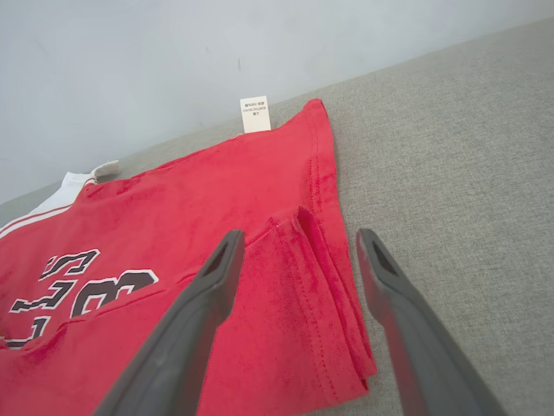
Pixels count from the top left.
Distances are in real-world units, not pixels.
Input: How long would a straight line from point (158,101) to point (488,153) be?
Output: 46.6 centimetres
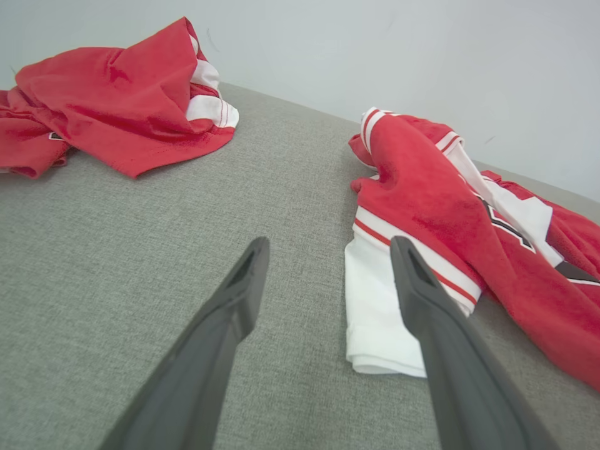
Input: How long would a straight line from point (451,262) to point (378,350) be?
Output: 7.1 centimetres
